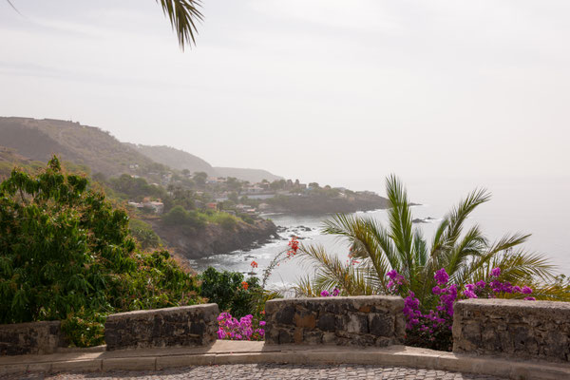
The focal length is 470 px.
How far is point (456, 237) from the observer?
6.75 m

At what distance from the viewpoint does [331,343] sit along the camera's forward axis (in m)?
4.49

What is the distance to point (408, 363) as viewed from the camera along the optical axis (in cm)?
393

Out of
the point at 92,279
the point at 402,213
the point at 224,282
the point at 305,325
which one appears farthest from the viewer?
the point at 224,282

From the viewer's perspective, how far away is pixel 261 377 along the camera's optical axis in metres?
3.92

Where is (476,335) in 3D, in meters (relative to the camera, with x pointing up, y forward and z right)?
(-1.22, 3.95, 1.60)

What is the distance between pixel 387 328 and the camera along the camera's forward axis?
4.31m

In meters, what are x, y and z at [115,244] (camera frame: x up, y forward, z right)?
(-0.70, 6.09, -2.18)

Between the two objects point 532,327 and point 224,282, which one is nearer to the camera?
point 532,327

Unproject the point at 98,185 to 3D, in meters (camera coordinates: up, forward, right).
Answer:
(0.06, 6.64, -2.62)

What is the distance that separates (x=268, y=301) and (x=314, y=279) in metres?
2.30

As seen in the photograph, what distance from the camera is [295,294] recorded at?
682 centimetres

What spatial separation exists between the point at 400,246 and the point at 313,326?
2528 mm

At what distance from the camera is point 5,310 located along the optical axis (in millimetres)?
5105

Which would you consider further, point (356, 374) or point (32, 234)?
point (32, 234)

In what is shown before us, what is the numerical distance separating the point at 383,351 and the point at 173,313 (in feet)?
6.86

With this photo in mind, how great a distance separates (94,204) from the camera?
20.5ft

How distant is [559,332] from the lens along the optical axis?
363cm

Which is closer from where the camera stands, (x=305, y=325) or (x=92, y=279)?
(x=305, y=325)

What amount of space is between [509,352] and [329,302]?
1.58 metres

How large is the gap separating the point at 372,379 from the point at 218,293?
629 cm

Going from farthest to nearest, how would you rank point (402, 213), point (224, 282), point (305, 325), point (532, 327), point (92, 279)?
1. point (224, 282)
2. point (402, 213)
3. point (92, 279)
4. point (305, 325)
5. point (532, 327)

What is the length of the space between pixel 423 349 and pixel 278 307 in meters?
1.40
